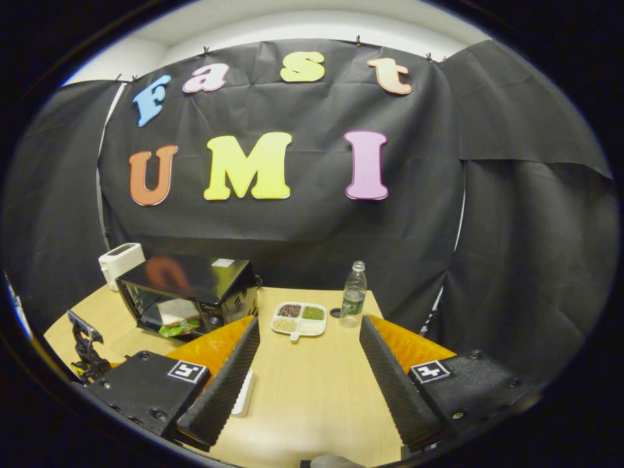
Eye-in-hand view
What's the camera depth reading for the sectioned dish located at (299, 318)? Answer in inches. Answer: 21.3 inches.
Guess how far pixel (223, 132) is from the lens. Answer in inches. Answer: 27.4 inches.
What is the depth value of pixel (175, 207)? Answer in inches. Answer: 29.6 inches.
